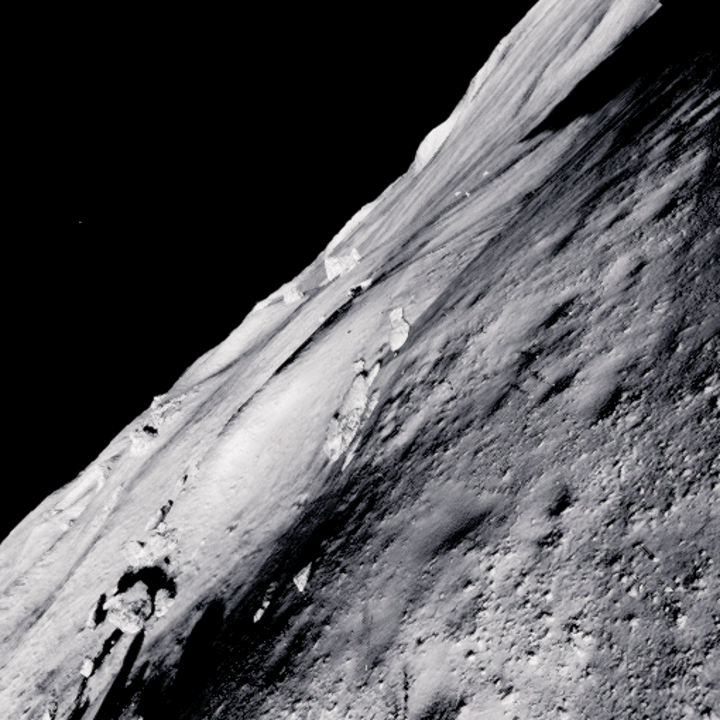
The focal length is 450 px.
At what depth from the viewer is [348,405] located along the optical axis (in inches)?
514

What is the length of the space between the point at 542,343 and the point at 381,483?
3774 mm

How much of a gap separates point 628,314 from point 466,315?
4.40 m

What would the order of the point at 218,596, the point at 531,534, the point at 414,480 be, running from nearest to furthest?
the point at 531,534 → the point at 414,480 → the point at 218,596

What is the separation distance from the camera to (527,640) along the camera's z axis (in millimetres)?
3880

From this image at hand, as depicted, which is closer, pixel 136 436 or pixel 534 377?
pixel 534 377

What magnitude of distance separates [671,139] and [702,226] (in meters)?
4.21

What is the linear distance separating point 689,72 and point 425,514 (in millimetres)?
12684

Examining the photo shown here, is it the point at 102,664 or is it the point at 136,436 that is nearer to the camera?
the point at 102,664

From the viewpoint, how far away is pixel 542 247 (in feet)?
32.7

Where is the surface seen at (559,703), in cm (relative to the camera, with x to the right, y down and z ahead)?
(152, 263, 336)

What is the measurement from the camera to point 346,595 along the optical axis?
254 inches

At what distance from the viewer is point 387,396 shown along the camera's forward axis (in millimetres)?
11022

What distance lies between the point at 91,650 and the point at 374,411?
1010 inches

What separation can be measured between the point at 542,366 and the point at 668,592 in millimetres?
4010

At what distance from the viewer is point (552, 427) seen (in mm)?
5635

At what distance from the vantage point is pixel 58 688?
2432 centimetres

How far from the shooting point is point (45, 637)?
107ft

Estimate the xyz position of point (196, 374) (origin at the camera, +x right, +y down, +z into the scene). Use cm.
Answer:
(-2577, 248, 7058)

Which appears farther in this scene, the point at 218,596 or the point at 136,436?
the point at 136,436

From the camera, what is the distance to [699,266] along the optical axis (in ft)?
18.4

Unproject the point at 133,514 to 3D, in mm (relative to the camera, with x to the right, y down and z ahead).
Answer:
(-19137, 13078, 37142)

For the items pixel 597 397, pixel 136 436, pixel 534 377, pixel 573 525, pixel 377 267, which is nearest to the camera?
pixel 573 525
